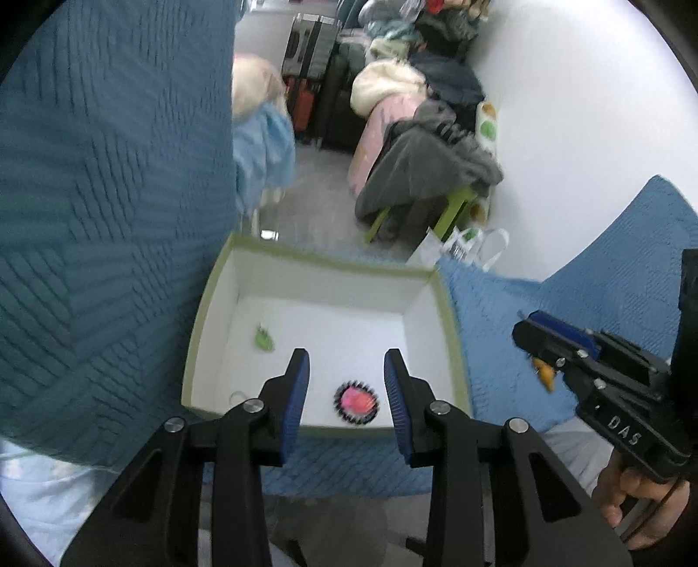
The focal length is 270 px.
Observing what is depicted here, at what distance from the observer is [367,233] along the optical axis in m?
1.14

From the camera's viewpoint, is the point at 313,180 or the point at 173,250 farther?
the point at 313,180

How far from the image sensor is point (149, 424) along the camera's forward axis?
139 mm

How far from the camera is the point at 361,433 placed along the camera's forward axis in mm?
217

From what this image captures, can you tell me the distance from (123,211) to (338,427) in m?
0.21

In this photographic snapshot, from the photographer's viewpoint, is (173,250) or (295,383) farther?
(173,250)

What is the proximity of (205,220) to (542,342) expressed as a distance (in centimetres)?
30.4

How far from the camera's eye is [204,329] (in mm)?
214

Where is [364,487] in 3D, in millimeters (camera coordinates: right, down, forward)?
(19, 219, 235)

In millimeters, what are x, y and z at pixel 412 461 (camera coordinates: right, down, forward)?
(19, 49, 63)

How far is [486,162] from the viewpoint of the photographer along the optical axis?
0.69 meters

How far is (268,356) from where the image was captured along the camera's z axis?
30.3 cm

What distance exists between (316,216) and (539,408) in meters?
1.06

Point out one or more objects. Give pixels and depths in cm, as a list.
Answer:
- box [449,313]: 27.1 cm

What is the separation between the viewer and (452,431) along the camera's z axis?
64 mm

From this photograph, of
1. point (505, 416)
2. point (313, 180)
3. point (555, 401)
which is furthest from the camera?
point (313, 180)

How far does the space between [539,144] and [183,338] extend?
3.627 feet

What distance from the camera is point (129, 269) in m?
0.13
